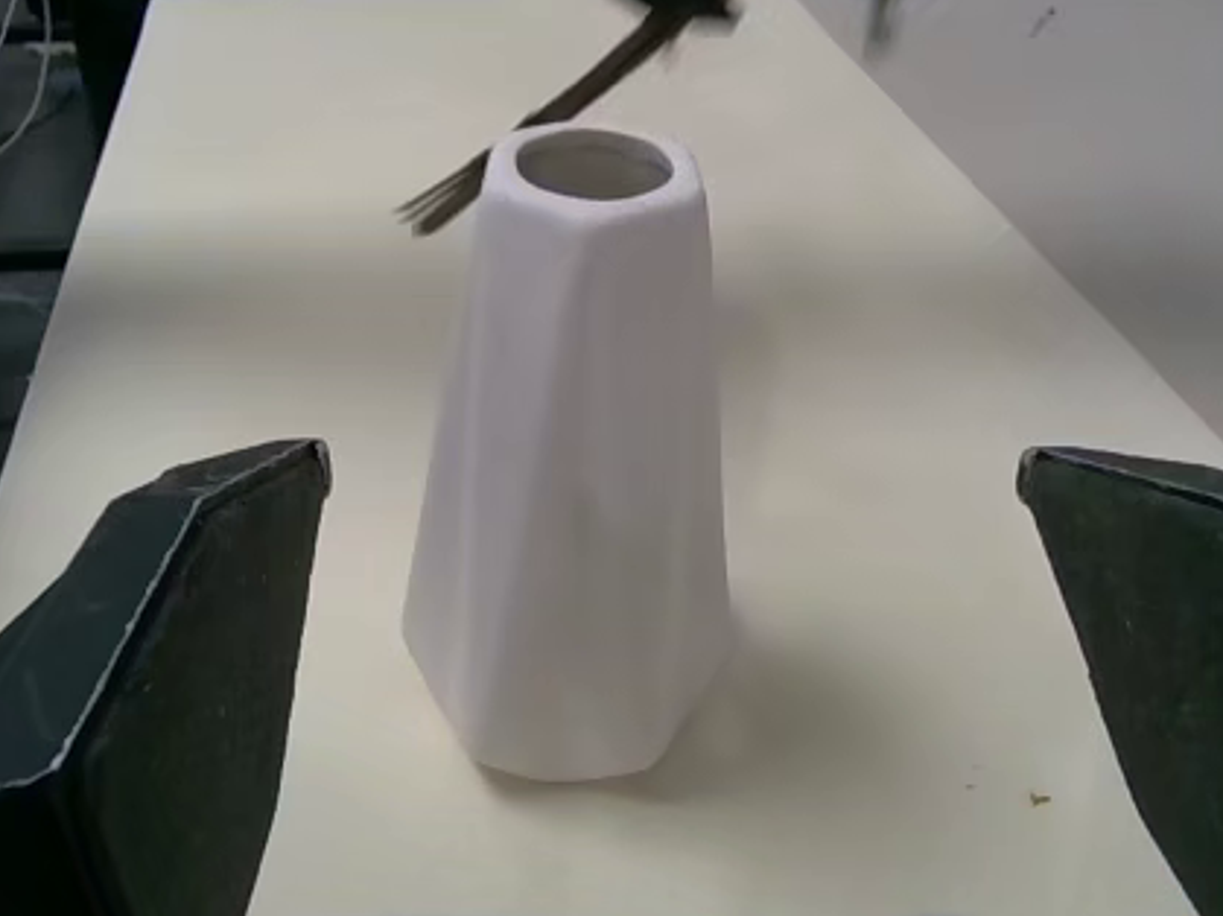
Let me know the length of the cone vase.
0.145 m
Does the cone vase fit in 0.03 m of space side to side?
no
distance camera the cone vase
0.219 m
